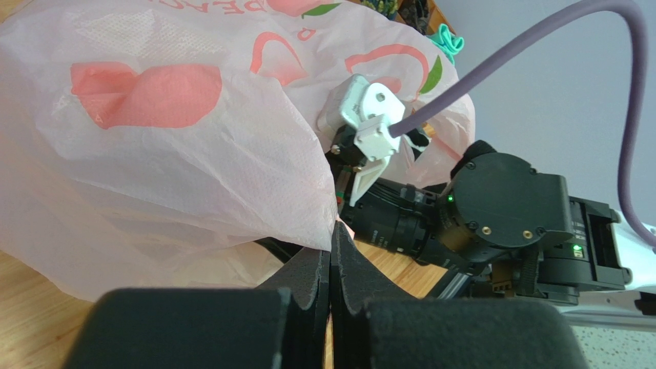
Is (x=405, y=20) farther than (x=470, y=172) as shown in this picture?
Yes

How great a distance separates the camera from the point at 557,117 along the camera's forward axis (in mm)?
732

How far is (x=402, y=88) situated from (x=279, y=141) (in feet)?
0.496

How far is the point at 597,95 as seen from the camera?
26.64 inches

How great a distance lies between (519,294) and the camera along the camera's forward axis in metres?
0.236

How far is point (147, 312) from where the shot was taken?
33 mm

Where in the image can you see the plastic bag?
[155, 153]

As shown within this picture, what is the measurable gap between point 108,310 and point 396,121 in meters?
0.188

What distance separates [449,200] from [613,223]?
0.159 m

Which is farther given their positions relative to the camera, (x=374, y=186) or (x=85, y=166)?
(x=374, y=186)

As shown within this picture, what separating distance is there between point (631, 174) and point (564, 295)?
0.637m

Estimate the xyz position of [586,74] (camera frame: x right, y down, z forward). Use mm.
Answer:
(523, -234, 679)

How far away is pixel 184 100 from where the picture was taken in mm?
120

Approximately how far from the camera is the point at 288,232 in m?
0.117

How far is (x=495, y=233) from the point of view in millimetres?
181

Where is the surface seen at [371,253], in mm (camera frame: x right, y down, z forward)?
(63, 107, 540)

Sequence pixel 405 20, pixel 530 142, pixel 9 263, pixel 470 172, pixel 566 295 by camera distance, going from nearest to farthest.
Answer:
pixel 470 172 → pixel 566 295 → pixel 9 263 → pixel 405 20 → pixel 530 142

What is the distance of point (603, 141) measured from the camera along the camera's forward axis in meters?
0.692
